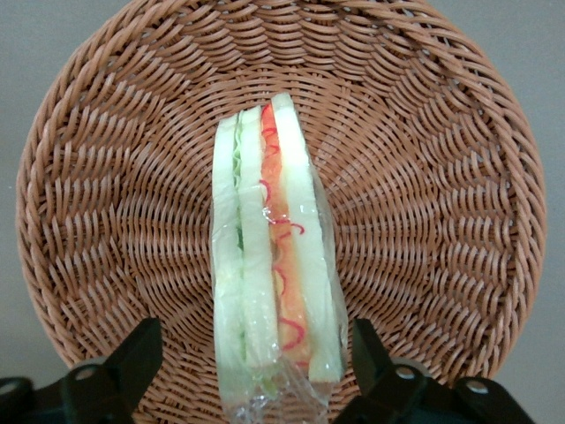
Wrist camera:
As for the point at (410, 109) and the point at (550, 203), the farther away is the point at (550, 203).
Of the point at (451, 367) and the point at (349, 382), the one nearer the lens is the point at (451, 367).
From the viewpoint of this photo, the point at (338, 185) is 0.222 metres away.
